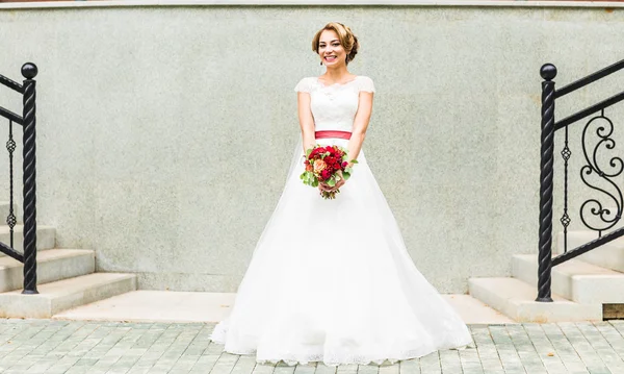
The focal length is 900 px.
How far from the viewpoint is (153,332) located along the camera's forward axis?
695 cm

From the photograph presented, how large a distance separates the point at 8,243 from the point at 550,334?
4.92 m

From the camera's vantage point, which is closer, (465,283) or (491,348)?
(491,348)

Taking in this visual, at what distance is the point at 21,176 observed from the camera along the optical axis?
9.41 meters

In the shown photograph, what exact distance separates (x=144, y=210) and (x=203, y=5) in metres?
2.17

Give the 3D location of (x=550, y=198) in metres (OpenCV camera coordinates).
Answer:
(1.96, 0.09, 7.42)

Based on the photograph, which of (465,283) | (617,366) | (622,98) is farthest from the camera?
(465,283)

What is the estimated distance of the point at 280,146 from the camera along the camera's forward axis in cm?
910

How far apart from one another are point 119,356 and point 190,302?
234 centimetres

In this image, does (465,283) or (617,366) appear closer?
(617,366)

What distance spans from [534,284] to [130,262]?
4.02 metres

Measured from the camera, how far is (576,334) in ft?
22.2

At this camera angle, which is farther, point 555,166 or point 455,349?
point 555,166

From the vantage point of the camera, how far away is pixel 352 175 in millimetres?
6680

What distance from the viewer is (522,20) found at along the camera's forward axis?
8992 mm

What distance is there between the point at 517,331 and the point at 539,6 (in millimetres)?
3647

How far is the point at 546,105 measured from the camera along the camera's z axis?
7.46 metres

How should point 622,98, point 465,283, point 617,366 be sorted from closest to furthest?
point 617,366, point 622,98, point 465,283

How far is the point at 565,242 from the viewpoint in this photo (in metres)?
7.61

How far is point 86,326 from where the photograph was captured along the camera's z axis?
7.18 m

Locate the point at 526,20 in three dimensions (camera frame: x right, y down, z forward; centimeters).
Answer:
(214, -166, 899)

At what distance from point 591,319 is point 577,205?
2038mm

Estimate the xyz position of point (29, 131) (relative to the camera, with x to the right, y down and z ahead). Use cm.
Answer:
(-244, -48, 780)
